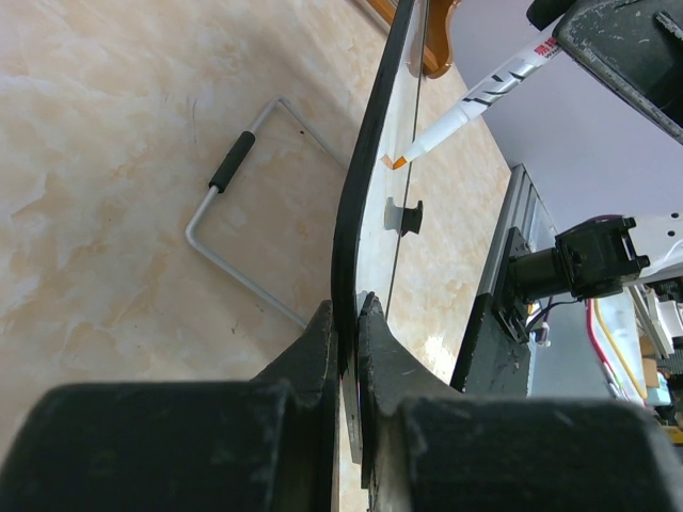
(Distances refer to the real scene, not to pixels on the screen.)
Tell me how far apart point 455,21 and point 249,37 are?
49.8cm

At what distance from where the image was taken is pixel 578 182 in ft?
2.55

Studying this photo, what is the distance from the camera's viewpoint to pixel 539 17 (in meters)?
0.15

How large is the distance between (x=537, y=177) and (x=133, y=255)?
77.1cm

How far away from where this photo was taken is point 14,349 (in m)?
0.16

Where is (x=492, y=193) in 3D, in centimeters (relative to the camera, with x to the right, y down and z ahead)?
(22.1, -9.6, 63.2)

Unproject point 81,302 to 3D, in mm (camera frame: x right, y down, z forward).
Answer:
(-119, 21, 186)

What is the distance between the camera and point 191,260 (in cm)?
23.2

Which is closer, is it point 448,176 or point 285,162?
point 285,162

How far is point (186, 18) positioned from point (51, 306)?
0.21 meters

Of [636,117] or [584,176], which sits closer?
[636,117]

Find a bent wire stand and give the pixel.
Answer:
(232, 162)

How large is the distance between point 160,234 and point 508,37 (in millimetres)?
673

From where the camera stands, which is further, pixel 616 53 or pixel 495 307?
pixel 495 307

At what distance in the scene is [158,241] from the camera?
0.22m

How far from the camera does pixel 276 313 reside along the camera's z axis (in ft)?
0.87

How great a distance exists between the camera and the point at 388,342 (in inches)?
4.06

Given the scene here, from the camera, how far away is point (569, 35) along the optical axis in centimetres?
14.3
